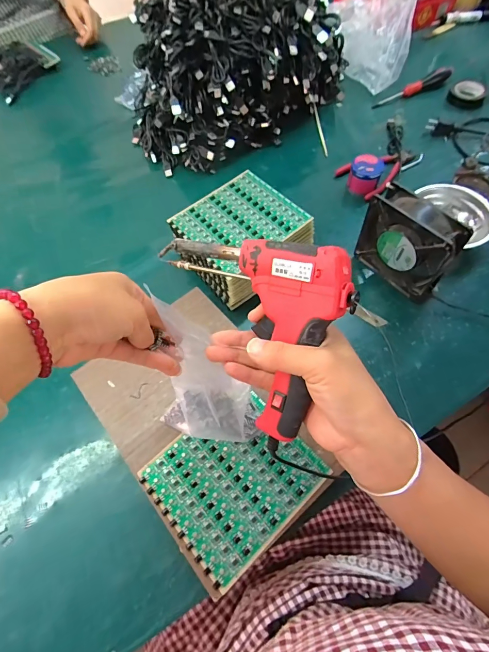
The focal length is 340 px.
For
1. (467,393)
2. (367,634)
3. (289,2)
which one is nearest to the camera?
(367,634)

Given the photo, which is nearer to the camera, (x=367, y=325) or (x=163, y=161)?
(x=367, y=325)

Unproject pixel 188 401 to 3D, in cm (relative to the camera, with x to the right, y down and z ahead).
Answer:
(-6.3, 8.5, 38.9)

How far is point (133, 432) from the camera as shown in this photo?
39.4cm

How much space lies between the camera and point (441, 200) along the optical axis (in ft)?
1.808

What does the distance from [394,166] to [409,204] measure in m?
0.229

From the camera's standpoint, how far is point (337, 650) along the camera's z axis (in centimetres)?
21.6

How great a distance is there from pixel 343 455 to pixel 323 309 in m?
0.107

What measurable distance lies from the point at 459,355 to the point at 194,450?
0.360m

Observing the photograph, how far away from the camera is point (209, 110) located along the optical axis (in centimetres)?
59.6

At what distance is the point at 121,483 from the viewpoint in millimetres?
401

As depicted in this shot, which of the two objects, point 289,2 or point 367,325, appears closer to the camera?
point 367,325

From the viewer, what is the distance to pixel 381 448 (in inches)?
9.10

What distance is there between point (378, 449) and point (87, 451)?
345 millimetres

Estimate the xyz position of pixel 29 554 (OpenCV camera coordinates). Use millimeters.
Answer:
(-229, 243, 365)

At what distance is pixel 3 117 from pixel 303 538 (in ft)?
3.522

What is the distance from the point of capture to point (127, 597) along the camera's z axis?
34.3 cm

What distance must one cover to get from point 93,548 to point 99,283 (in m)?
0.300

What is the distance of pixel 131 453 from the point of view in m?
0.384

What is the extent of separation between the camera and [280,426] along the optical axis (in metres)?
0.267

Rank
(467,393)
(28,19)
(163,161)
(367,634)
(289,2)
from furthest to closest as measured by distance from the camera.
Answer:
(28,19)
(163,161)
(289,2)
(467,393)
(367,634)

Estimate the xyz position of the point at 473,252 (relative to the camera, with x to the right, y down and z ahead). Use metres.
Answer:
(0.344, -0.110, 0.516)

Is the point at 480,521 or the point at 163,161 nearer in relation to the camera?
the point at 480,521
